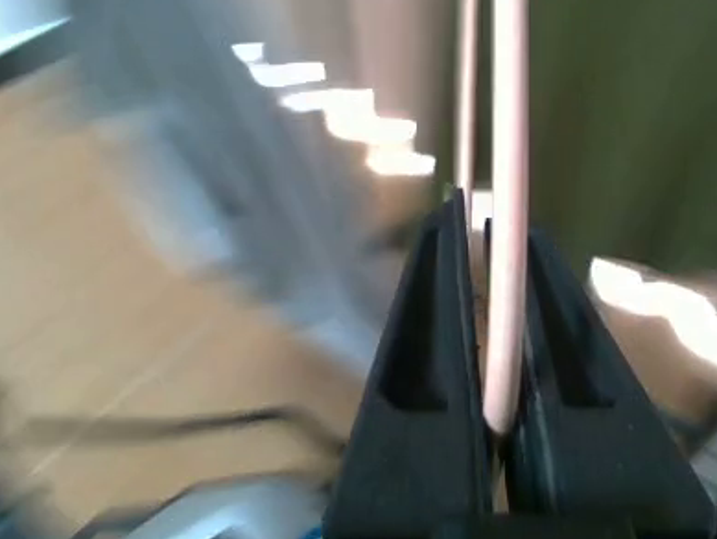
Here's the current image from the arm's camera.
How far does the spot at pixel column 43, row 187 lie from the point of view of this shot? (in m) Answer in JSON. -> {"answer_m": 1.54}
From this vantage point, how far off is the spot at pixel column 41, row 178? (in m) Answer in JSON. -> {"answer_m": 1.56}
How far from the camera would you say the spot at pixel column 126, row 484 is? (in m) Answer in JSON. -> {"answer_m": 1.18}
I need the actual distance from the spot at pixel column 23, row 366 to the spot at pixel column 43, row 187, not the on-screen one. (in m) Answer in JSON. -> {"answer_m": 0.46}
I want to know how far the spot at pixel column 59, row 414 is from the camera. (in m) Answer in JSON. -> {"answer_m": 1.27}
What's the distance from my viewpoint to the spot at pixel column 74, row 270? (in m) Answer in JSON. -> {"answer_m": 1.42}
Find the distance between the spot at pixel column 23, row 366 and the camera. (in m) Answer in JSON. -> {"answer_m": 1.33}
